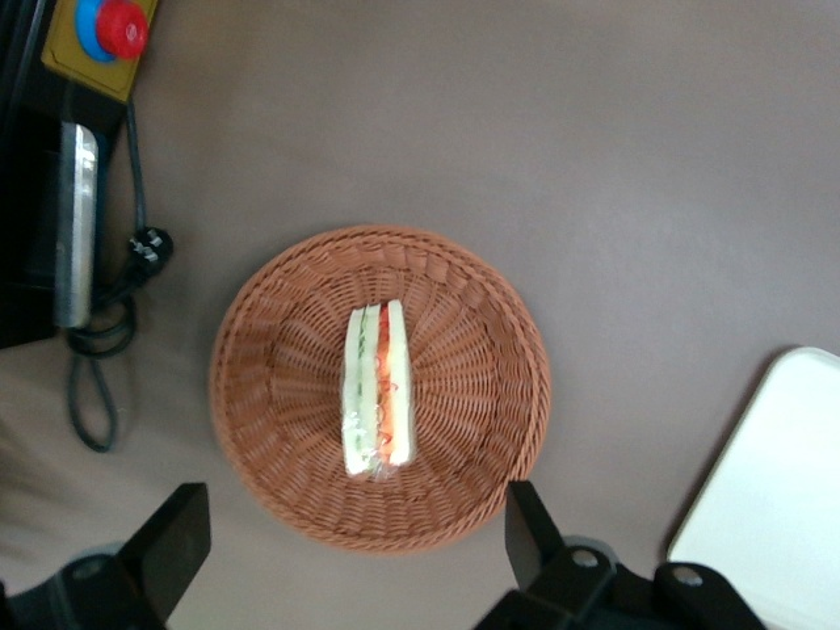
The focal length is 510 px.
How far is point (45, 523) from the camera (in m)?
0.524
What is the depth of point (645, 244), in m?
0.466
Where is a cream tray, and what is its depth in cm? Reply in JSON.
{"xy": [775, 486], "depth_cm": 49.3}
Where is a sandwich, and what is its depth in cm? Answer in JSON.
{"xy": [378, 389], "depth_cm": 39.7}
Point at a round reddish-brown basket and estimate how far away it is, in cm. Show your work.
Pixel: (289, 433)
Edges: (210, 389), (550, 389)
Apparent size = 550 - 210 = 340 px
Actual size: about 29.2 cm
Depth = focal length * actual size / apparent size = 510 * 29.2 / 340 = 43.8 cm
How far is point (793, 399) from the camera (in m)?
0.480
